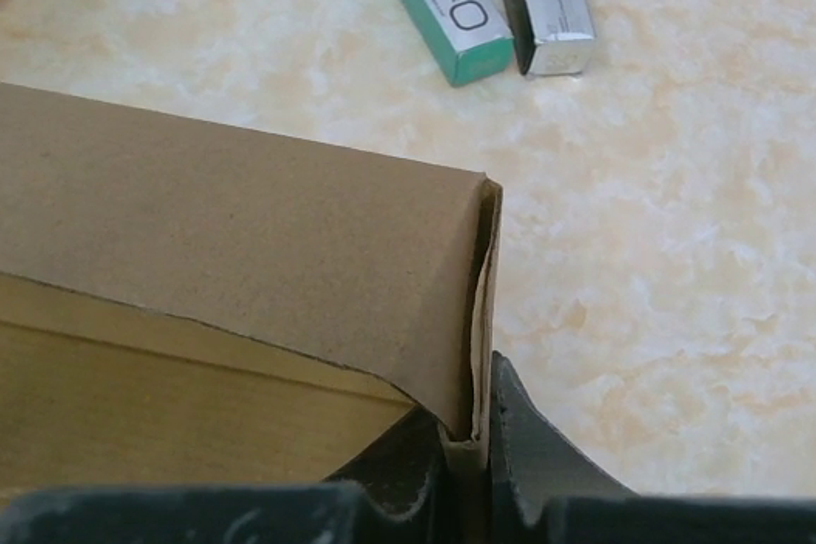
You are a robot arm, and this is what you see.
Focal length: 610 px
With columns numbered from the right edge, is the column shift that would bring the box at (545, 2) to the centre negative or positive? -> positive
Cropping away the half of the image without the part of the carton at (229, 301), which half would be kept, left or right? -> left
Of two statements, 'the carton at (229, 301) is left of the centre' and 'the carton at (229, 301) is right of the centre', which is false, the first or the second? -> the second
